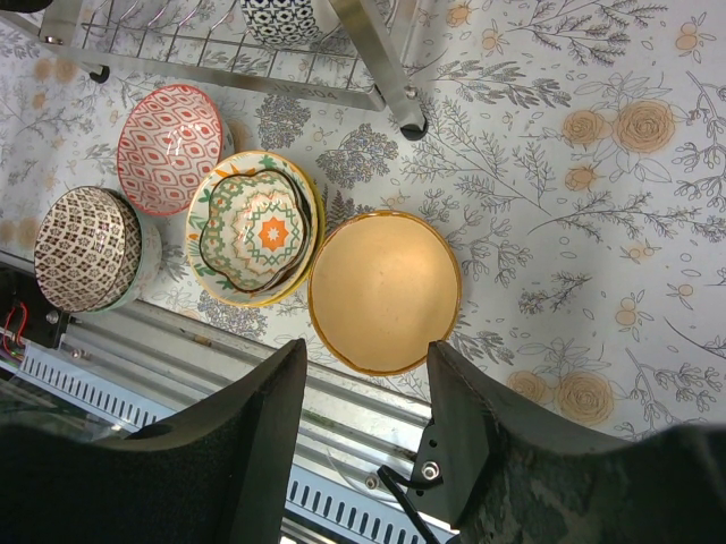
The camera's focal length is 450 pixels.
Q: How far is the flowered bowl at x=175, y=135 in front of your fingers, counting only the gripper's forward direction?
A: 28.7cm
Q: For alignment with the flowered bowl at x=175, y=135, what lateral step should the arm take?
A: left by 18.1cm
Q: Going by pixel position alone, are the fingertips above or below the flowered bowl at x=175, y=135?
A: below
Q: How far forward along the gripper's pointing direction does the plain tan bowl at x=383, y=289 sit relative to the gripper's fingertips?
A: 14.3cm
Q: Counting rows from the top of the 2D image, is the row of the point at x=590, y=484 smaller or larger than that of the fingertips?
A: larger
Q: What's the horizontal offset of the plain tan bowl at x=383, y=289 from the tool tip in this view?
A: right by 1.4cm
